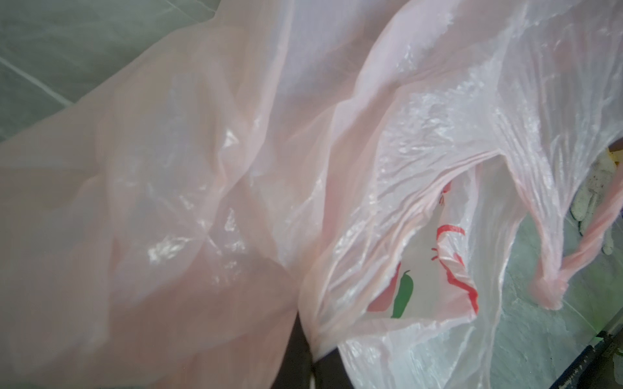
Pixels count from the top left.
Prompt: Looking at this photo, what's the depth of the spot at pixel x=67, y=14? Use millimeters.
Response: 128

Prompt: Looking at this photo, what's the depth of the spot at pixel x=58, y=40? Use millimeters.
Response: 124

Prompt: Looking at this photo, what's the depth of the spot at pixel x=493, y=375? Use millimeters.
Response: 212

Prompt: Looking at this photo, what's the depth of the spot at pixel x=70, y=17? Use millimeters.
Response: 128

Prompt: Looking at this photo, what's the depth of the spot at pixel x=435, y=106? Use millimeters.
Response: 84

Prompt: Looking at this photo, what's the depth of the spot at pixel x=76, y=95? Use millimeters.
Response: 123

